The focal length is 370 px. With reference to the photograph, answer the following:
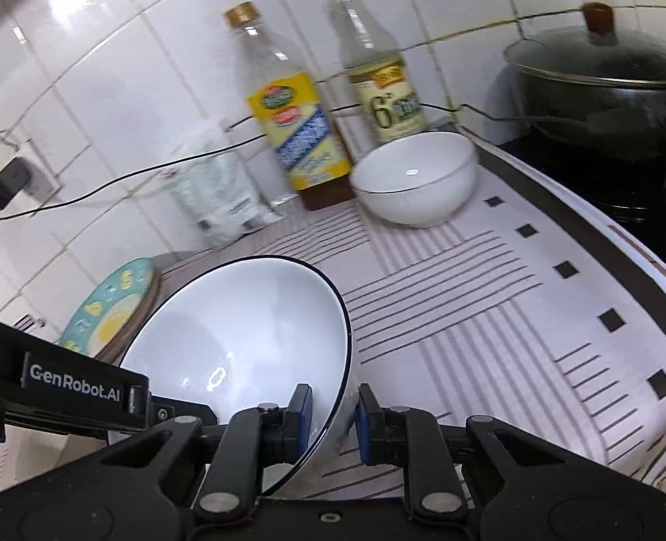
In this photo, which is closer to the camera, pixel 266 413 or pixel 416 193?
pixel 266 413

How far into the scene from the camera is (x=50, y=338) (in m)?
0.567

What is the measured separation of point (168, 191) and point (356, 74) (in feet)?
0.976

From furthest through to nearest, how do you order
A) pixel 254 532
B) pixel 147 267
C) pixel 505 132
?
1. pixel 505 132
2. pixel 147 267
3. pixel 254 532

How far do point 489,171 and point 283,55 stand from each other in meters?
0.257

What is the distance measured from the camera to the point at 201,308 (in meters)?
0.182

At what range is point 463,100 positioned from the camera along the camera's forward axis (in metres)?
0.483

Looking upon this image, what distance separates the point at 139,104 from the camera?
1.345 feet

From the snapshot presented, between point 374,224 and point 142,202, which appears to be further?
point 142,202

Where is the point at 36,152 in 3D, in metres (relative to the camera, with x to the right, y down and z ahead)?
(-0.423, -0.183, 0.396)

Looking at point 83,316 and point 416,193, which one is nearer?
point 416,193

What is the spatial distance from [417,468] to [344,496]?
0.156 meters

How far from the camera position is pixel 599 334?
7.64 inches

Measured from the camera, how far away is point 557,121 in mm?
320

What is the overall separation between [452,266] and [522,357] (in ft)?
0.347

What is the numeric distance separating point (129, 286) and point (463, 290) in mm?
450

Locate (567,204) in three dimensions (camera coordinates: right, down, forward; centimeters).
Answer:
(21.1, -6.5, 28.9)

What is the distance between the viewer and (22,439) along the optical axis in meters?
0.348

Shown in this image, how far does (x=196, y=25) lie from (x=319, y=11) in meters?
0.152

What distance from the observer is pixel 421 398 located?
221 mm

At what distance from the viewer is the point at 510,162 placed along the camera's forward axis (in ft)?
1.225

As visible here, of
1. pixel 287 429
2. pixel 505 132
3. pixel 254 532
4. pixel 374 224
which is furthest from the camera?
pixel 505 132

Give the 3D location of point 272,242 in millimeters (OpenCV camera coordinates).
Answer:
(-72, -34, 448)
